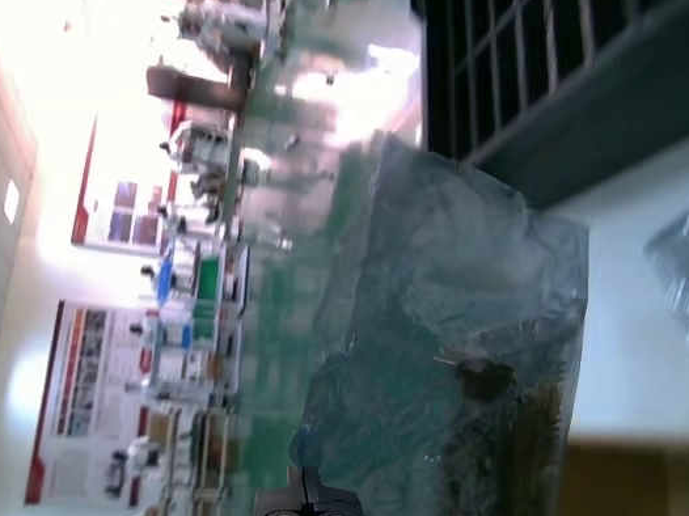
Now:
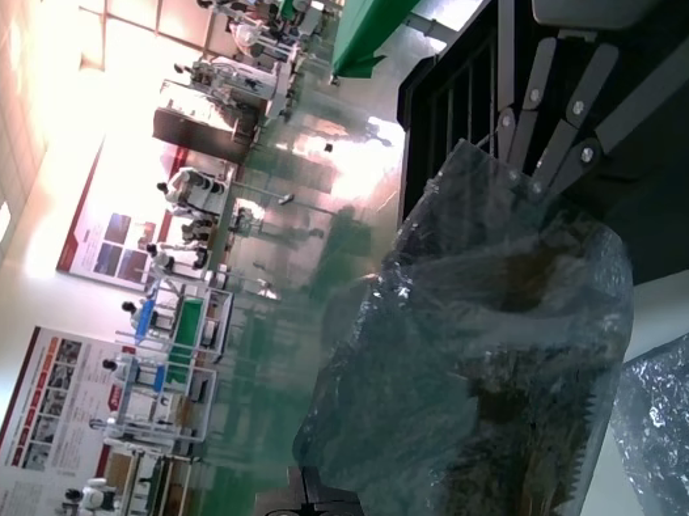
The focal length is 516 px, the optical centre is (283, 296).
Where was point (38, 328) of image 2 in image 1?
[62, 301]
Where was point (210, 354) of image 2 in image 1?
[232, 308]
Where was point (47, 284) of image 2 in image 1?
[64, 258]
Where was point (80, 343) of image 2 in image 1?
[105, 312]
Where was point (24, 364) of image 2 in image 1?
[54, 338]
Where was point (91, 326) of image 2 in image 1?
[113, 294]
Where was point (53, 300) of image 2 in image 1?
[72, 273]
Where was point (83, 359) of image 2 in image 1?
[109, 327]
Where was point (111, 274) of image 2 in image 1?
[126, 241]
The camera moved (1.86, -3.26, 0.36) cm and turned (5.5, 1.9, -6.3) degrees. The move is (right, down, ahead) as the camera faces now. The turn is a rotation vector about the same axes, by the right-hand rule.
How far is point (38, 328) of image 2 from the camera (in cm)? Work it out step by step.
Match in image 1: (62, 301)
Lens distortion: small
Corrected for the turn = (62, 301) rotated by (-5.5, -1.9, 6.3) degrees = (39, 325)
Disparity in y = 325 - 328 = -3 px, too small to triangulate
Depth ≈ 680.8 cm
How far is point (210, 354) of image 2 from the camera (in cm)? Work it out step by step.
Match in image 1: (232, 308)
Lens distortion: small
Corrected for the turn = (232, 308) rotated by (-5.5, -1.9, 6.3) degrees = (211, 351)
Disparity in y = 351 - 354 = -3 px, too small to triangulate
Depth ≈ 591.6 cm
